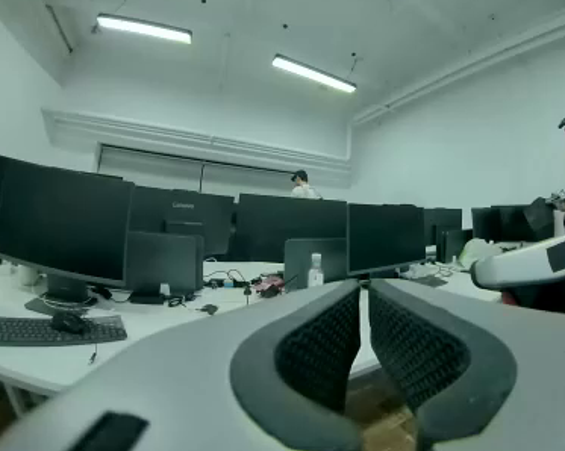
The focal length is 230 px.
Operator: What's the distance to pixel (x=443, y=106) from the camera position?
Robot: Close to 88.6 inches.
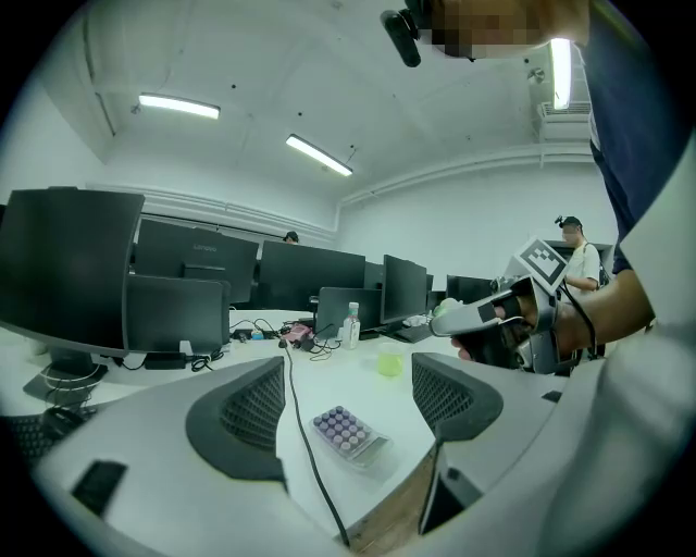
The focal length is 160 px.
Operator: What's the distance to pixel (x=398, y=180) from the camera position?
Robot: Close to 108.7 inches.
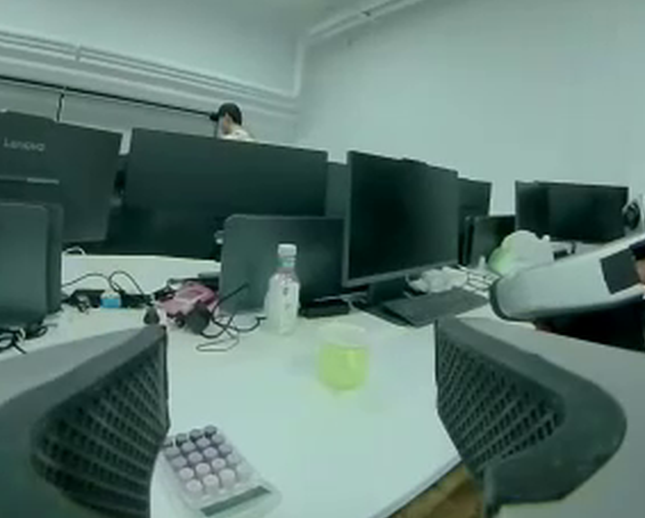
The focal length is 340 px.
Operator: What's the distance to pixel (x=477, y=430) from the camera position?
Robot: Close to 3.3 inches.
